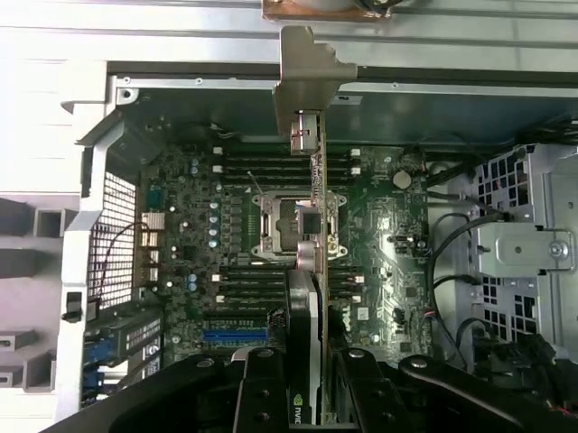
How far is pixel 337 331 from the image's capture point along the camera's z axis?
5.34 inches

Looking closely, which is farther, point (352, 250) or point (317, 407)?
point (352, 250)

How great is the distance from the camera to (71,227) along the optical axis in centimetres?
23.4

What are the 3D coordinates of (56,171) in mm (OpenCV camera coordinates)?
(-266, -56, 405)

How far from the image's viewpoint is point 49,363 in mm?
363

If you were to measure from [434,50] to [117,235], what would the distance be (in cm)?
42.0

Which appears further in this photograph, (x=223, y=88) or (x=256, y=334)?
(x=256, y=334)

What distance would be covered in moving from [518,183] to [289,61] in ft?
1.021

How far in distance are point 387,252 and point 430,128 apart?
0.442ft

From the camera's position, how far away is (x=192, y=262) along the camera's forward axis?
37.9cm

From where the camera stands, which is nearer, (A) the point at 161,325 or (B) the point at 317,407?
(B) the point at 317,407

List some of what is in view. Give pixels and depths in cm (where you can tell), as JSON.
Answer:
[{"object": "motherboard", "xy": [209, 234], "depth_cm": 38.3}, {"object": "gpu", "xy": [313, 244]}]

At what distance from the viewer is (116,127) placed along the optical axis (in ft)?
0.838

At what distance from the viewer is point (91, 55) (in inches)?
16.51

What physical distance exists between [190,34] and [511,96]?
0.354 meters

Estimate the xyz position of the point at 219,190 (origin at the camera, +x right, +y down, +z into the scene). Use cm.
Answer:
(-7.5, -3.2, 38.6)

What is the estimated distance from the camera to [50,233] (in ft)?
1.195

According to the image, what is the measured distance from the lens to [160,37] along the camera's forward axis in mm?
424
